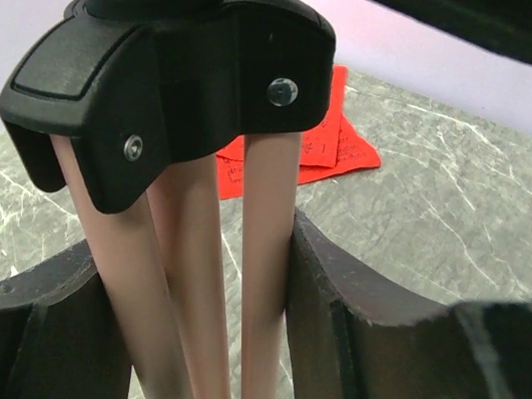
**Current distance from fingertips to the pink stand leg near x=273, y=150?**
Approx. 0.061 meters.

